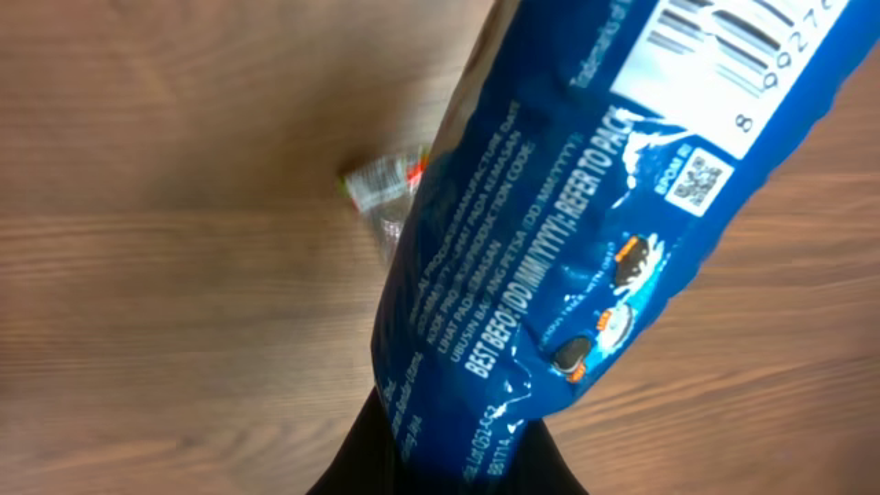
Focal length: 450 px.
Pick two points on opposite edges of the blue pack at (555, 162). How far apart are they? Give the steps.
Physical size ≈ 4.2 cm
Opposite edges: (460, 86), (695, 274)
Apparent size = √((695 - 460)² + (274 - 86)²) = 301 px
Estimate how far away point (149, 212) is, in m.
0.271
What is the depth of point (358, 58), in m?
0.265
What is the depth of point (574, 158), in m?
0.052
